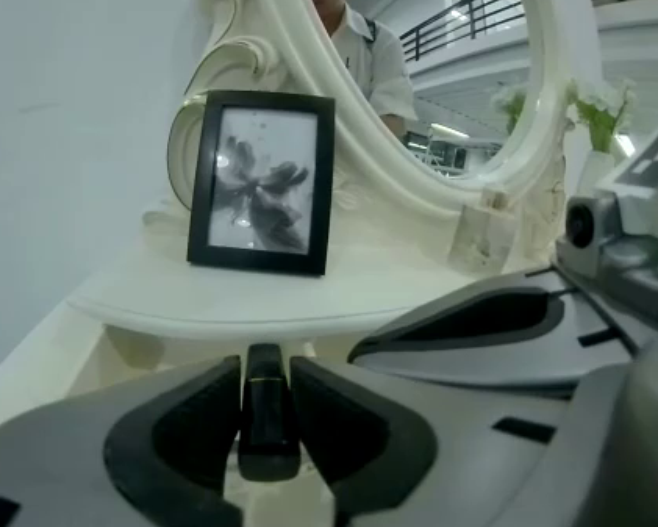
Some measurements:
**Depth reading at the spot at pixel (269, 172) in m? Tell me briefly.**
Depth: 0.180 metres.

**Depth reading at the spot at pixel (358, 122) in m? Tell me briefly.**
Depth: 0.213 metres.

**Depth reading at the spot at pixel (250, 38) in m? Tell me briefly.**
Depth: 0.152 metres.

